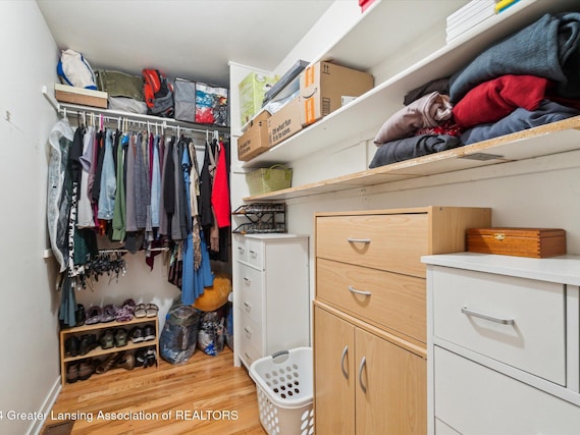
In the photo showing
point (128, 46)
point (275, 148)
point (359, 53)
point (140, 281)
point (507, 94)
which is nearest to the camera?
point (507, 94)

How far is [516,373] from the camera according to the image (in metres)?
0.54

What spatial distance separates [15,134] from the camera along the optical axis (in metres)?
1.45

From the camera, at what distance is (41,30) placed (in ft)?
5.92

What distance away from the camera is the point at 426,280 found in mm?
745

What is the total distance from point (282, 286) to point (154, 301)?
5.29ft

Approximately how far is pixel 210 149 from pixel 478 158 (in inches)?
86.1

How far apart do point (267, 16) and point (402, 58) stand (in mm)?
1086

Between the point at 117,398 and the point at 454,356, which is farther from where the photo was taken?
the point at 117,398

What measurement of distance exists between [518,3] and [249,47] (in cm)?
193

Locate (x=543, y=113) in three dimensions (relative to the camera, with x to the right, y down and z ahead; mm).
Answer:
(581, -237, 586)

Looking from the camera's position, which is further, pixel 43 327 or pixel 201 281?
pixel 201 281

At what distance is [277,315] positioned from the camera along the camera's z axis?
1800 millimetres

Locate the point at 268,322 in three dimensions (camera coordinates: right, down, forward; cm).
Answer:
(-14, 69, 177)

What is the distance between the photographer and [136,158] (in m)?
2.20

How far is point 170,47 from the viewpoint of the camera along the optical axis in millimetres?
2109

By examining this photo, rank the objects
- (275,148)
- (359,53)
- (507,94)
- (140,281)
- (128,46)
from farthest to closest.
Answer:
(140,281), (128,46), (275,148), (359,53), (507,94)

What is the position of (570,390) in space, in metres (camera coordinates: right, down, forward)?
(0.51, 0.31, 0.46)

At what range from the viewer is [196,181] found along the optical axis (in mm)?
2365

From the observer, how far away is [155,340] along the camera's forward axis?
2352mm

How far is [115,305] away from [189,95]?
6.71 feet

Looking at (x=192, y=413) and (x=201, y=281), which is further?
(x=201, y=281)

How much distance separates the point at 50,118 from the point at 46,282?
1146mm
